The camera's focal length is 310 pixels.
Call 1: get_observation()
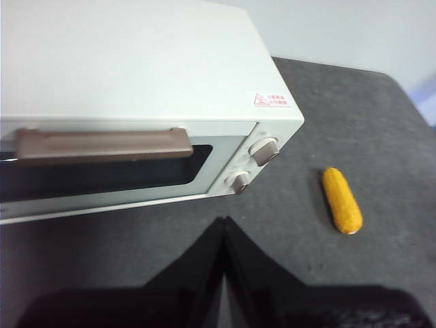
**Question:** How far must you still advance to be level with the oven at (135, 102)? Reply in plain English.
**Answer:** Depth-wise, along the approach, the oven at (135, 102) lies in front of the fingers by 170 mm.

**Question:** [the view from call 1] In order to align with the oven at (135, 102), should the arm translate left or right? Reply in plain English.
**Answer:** To center on the oven at (135, 102), the arm must translate left.

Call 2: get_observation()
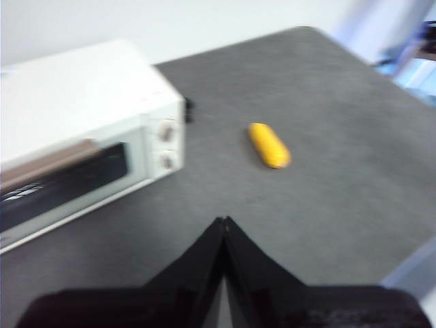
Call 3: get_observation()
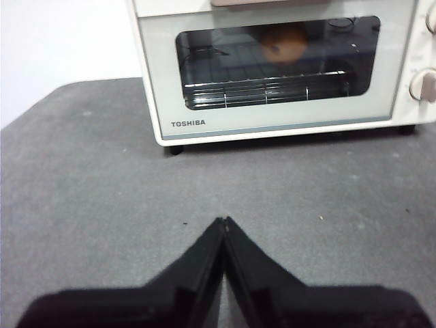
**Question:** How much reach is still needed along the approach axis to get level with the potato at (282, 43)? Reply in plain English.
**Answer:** Ignoring sideways offset, the potato at (282, 43) is ahead of the fingertips along the approach axis by 258 mm.

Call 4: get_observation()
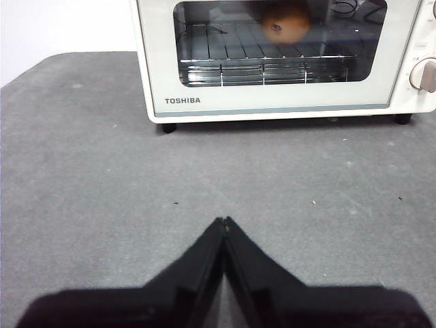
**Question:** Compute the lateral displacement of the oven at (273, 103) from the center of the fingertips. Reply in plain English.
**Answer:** The left-right offset of the oven at (273, 103) with respect to the end effector is 59 mm right.

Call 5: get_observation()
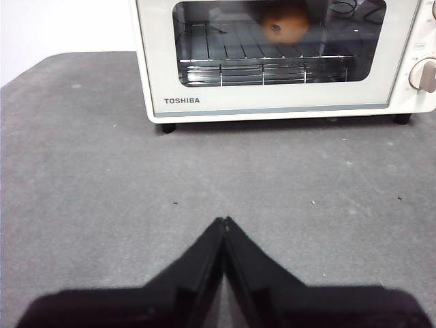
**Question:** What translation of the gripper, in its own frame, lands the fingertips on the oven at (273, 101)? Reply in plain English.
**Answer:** From the current fingertip position, the oven at (273, 101) is reached by moving 59 mm right, 11 mm up and 273 mm forward.

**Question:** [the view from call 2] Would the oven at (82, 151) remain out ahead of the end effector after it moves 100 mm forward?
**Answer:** yes

